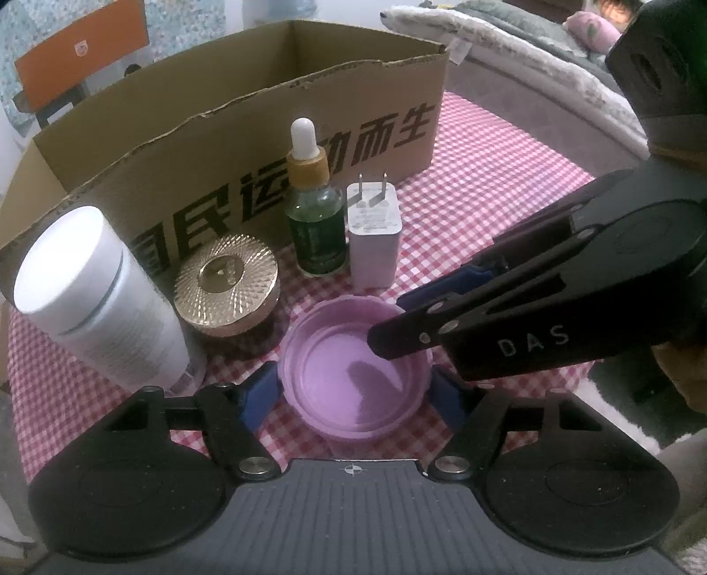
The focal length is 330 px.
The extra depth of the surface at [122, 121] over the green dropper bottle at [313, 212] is 66 mm.
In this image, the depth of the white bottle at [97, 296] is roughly 86 mm.
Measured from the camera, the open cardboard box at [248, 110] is 125 mm away.
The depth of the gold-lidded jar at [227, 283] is 145 mm.
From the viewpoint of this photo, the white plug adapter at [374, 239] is 156 mm away.
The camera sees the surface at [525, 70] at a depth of 427 mm.
